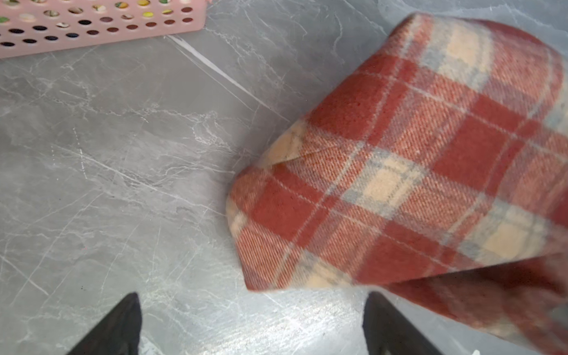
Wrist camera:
Q1. Can you measure the spot at pixel x=126, y=351 to the spot at pixel x=13, y=240 in millimeters?
A1. 199

Q2. Please compute the straight-line distance between the spot at pixel x=68, y=60 and the spot at pixel x=329, y=278. Measure in millimeters.
A2. 265

Q3. How far does the camera sit from the spot at pixel x=13, y=240 in millimeters?
A3. 195

Q4. how far away is the spot at pixel x=515, y=70 from the camera in this shot
Measure in millimeters.
A4. 173

Q5. In this image, which is closer: the spot at pixel x=329, y=278 or the spot at pixel x=126, y=351?
A5. spot at pixel x=126, y=351

Q6. how far away is the spot at pixel x=68, y=60 from the camera in this shot
Measure in millimeters.
A6. 204

Q7. Can you tell if the spot at pixel x=531, y=260 is more than 330 millimetres away from the camera? Reply YES or NO.
A7. NO

